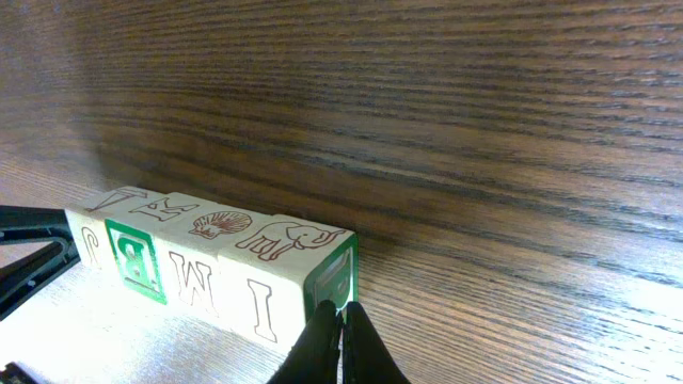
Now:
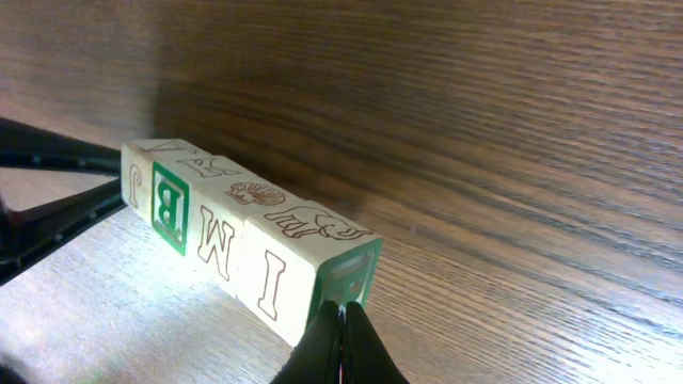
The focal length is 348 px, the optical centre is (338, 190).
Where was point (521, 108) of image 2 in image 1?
[366, 58]
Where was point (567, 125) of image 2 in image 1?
[416, 67]
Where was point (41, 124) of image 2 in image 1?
[2, 168]
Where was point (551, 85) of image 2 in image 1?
[388, 24]
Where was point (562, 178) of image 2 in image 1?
[428, 131]
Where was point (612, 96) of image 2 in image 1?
[452, 21]
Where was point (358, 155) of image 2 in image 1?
[238, 145]
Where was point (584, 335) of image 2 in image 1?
[494, 308]
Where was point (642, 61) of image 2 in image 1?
out of view
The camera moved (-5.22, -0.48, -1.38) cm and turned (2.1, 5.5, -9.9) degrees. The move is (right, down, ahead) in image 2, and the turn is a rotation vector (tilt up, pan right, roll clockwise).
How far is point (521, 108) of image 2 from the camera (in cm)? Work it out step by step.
Match in image 1: (366, 58)
Lens distortion: small
With the camera's turn undone = (366, 58) rotated by (-2.1, -5.5, 9.9) degrees = (353, 77)
Parallax in x = 353 − 521 = -168 px
Pixels from centre = 353 − 338 = 15 px
Depth = (focal length × move right − pixels from centre × move ahead) ÷ parallax = (348 × (-5.22) − 15 × (-1.38)) ÷ (-168) = (-1816.56 − (-20.7)) ÷ (-168) = -1795.86 ÷ (-168) = 10.7 cm
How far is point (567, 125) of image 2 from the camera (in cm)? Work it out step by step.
Match in image 1: (416, 67)
Lens distortion: small
With the camera's turn undone = (416, 67) rotated by (-2.1, -5.5, 9.9) degrees = (399, 95)
Parallax in x = 399 − 567 = -168 px
Pixels from centre = 399 − 338 = 61 px
Depth = (focal length × move right − pixels from centre × move ahead) ÷ parallax = (348 × (-5.22) − 61 × (-1.38)) ÷ (-168) = (-1816.56 − (-84.18)) ÷ (-168) = -1732.38 ÷ (-168) = 10.3 cm
